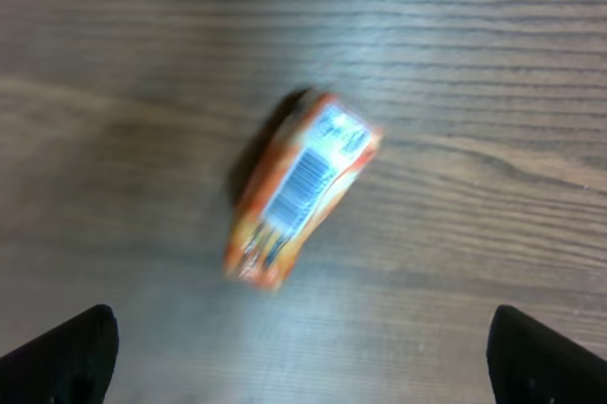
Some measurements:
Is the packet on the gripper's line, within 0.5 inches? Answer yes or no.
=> no
